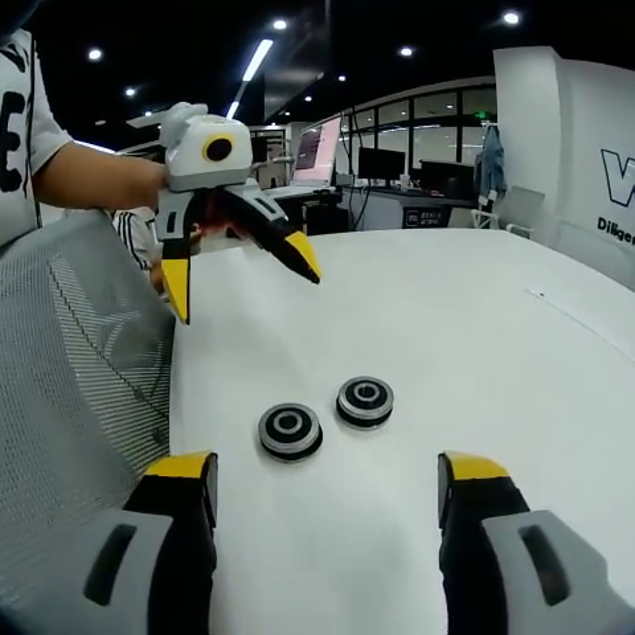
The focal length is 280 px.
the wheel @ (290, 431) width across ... 4.3 cm.
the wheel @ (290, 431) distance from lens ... 17.5 cm.
